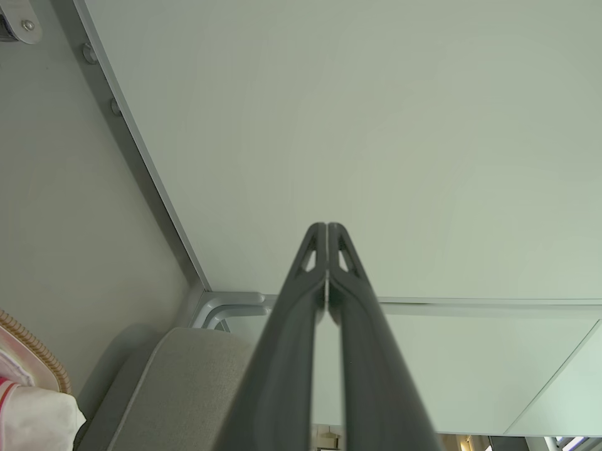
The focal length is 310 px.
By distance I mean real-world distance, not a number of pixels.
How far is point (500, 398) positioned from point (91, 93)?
149.1 centimetres

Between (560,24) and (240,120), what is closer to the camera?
(560,24)

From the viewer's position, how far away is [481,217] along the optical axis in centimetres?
60.9

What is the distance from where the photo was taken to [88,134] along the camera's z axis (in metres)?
0.587

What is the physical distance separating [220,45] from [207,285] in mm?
627

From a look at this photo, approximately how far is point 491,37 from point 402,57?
0.424 ft

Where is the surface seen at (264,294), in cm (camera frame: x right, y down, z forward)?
(-10.2, 19.5, 88.2)

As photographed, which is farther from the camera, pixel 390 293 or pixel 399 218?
pixel 390 293

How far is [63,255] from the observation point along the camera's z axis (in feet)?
1.775

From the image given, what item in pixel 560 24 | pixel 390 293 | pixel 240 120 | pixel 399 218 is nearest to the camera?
pixel 560 24

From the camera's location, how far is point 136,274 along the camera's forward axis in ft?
2.366

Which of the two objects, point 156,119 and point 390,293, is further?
point 390,293

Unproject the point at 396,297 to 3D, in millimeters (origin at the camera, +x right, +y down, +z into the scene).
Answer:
(258, 194, 817)

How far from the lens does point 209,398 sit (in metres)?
0.563

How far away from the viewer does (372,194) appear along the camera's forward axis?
0.624m

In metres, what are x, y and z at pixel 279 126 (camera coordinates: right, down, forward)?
(-0.039, -0.184, 0.562)

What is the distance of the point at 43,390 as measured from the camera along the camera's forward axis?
1.247 feet

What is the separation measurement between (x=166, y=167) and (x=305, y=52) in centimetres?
37.8

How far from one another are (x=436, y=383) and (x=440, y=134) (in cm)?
91.5

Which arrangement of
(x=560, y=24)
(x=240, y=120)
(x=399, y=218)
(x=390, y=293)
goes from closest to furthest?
1. (x=560, y=24)
2. (x=240, y=120)
3. (x=399, y=218)
4. (x=390, y=293)

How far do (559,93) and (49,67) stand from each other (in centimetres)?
83.6

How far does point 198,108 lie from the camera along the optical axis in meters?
0.564

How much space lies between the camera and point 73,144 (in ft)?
1.829
